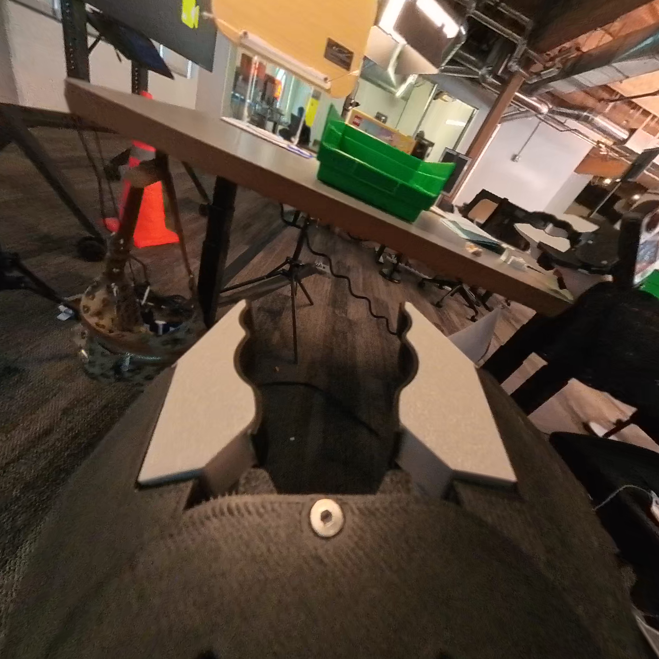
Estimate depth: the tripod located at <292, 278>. 4.4 ft.
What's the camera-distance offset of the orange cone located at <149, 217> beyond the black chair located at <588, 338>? 3.7 ft.
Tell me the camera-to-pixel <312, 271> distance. 7.2 ft.
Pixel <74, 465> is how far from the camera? 2.2 ft.
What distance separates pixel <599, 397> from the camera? 7.9 ft.
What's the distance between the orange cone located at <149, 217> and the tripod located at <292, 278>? 3.1 ft.
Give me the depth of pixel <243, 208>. 9.1 ft.
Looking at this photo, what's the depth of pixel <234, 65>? 14.5 ft.
